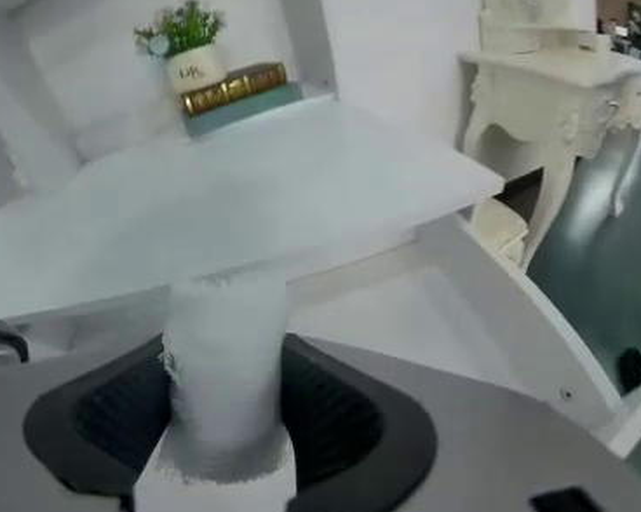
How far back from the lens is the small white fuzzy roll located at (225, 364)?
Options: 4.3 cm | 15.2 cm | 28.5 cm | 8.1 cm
8.1 cm
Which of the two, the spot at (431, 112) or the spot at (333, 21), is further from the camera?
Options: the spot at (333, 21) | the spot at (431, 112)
the spot at (431, 112)
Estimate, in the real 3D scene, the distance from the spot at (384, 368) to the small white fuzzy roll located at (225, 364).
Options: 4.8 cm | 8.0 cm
4.8 cm
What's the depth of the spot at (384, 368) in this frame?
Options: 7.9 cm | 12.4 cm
7.9 cm
